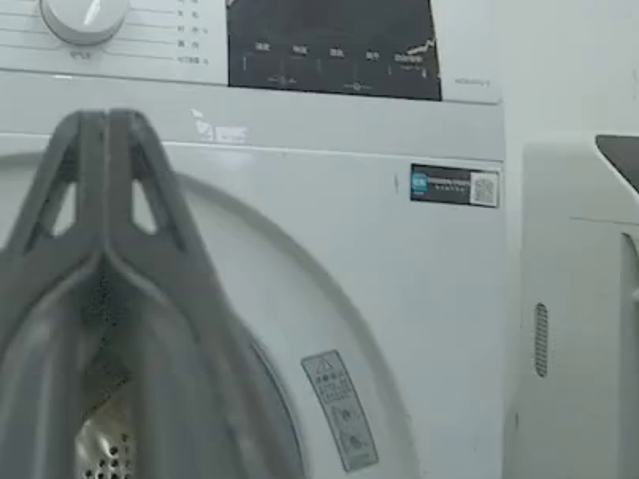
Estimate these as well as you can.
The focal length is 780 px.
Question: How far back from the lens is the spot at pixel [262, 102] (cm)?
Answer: About 51.3 cm.

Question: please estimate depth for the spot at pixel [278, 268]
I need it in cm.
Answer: Estimated at 53.4 cm.

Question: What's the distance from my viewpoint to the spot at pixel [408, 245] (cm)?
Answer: Estimated at 55.2 cm.

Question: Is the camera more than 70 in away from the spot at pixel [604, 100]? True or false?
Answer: False.

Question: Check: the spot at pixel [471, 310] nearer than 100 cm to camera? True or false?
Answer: True.

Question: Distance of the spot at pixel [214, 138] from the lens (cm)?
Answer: Estimated at 49.7 cm.

